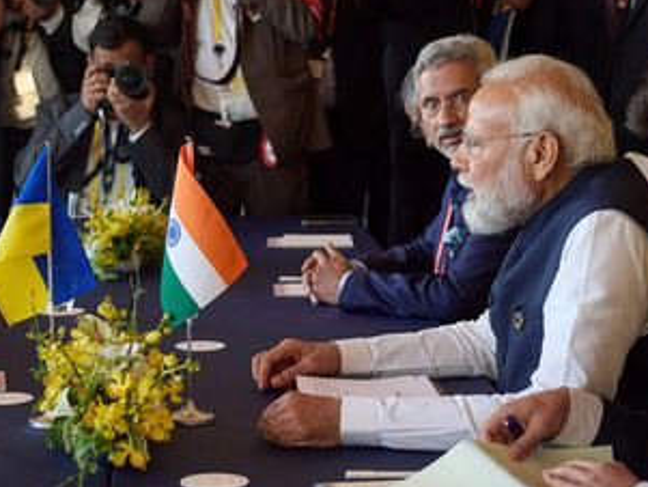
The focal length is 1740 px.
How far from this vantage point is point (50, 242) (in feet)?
10.5

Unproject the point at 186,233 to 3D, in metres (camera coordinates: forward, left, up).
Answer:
(2.96, 0.23, 0.02)

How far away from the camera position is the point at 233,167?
236 inches

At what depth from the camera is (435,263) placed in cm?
441

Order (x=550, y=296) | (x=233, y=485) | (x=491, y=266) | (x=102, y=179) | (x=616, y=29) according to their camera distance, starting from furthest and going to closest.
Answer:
(x=616, y=29) > (x=102, y=179) > (x=491, y=266) > (x=550, y=296) > (x=233, y=485)

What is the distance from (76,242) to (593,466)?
1.24m

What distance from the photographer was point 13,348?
11.2 feet

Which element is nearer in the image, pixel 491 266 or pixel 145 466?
pixel 145 466

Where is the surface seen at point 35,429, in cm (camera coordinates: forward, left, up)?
(272, 45, -30)

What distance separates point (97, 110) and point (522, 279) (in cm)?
259

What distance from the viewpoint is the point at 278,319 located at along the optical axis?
149 inches

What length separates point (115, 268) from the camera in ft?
13.9

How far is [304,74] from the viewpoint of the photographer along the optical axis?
6074 millimetres

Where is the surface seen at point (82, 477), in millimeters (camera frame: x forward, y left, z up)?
(2400, 334, -325)

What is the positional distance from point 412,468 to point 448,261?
5.37 feet

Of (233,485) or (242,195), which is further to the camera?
(242,195)

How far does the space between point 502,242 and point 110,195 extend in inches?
79.6

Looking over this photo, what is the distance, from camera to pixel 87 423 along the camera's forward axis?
239 centimetres

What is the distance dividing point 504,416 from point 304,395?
0.98ft

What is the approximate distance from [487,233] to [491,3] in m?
4.01

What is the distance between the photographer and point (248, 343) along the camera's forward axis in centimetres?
349

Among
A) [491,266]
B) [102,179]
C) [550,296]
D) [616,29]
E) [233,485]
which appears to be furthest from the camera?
[616,29]

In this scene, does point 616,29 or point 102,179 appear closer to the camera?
point 102,179
